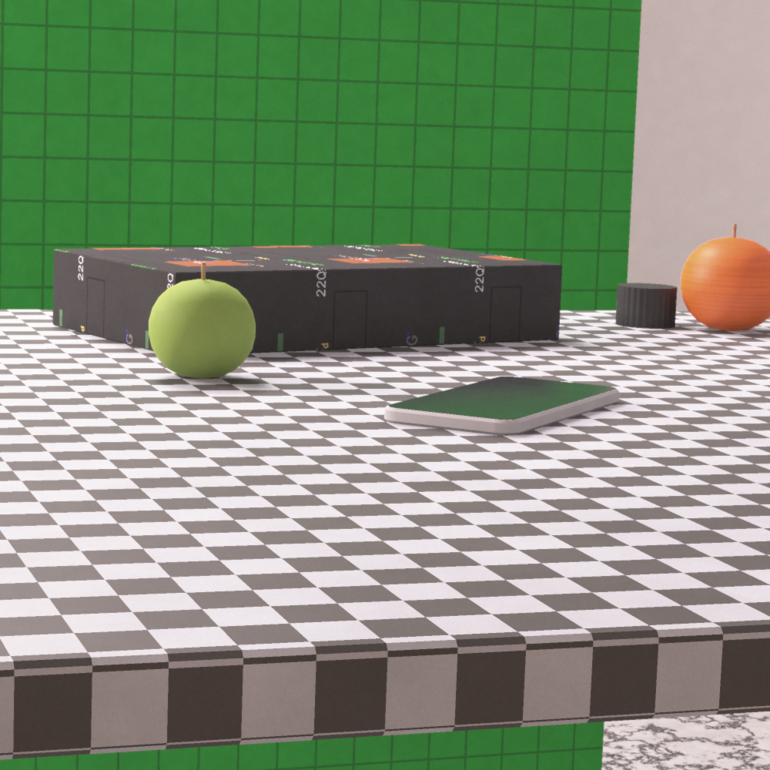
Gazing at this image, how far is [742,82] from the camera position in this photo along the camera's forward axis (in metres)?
5.625

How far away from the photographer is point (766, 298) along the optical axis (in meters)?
1.588

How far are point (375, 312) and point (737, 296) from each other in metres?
0.303

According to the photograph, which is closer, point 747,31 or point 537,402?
point 537,402

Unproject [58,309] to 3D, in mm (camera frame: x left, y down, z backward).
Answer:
(224, -52, -1487)

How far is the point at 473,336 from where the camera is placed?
4.847 feet

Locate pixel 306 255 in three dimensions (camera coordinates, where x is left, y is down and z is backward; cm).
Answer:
(5.4, -9.0, -151.3)

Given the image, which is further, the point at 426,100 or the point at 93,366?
the point at 426,100

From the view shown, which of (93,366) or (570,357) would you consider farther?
(570,357)

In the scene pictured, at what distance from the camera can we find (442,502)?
0.913m

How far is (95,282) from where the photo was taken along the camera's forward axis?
1436 mm

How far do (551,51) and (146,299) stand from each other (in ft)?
2.639

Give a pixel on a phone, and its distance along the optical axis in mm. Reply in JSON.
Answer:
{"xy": [502, 405], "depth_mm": 1141}

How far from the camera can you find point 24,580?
2.446 ft

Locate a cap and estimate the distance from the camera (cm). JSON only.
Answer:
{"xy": [646, 306], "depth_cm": 161.0}

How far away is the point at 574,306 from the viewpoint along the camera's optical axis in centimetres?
211.6

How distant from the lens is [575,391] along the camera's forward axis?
1203 mm

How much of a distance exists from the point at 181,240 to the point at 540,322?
0.566 meters

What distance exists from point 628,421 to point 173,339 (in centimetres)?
26.5
